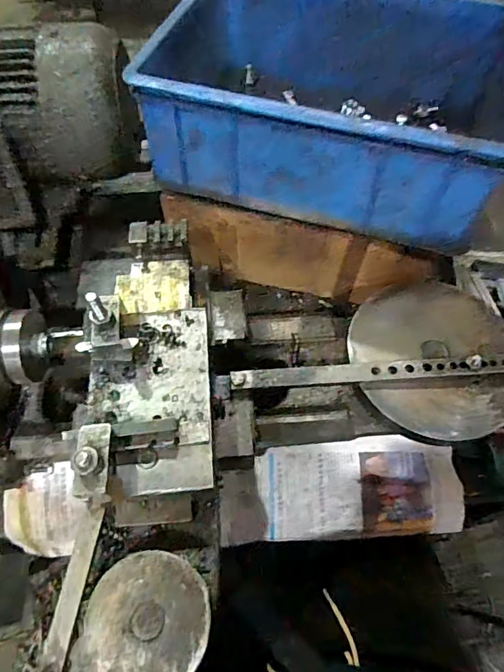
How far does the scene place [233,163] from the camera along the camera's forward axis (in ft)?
1.745

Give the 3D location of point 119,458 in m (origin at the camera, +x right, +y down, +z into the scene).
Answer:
(-0.115, 0.105, 0.413)

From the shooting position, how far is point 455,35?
1.922 ft

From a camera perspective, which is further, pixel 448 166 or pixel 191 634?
pixel 448 166

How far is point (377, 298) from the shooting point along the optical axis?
0.543 m

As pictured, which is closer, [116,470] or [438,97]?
[116,470]

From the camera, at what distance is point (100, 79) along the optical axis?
0.553 meters

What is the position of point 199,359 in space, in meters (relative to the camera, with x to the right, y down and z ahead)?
(-0.051, 0.022, 0.457)

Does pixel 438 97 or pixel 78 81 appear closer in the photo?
pixel 78 81

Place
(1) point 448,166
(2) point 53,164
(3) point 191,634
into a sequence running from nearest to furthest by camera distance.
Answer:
1. (3) point 191,634
2. (1) point 448,166
3. (2) point 53,164

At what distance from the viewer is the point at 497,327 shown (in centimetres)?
53.7

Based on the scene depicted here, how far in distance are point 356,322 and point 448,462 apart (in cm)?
21.3

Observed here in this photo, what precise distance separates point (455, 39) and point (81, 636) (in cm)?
75.4

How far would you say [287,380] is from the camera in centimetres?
49.4

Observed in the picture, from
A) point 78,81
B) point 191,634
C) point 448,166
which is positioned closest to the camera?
point 191,634

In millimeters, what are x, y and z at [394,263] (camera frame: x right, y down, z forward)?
(183, -93, 607)

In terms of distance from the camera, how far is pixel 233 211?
0.600 metres

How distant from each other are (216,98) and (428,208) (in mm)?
248

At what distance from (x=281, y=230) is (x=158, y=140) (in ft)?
0.609

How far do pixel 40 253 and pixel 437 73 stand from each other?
58.9cm

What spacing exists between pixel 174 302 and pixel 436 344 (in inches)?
11.58

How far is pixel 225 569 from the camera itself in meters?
0.539

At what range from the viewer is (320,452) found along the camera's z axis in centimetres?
57.4
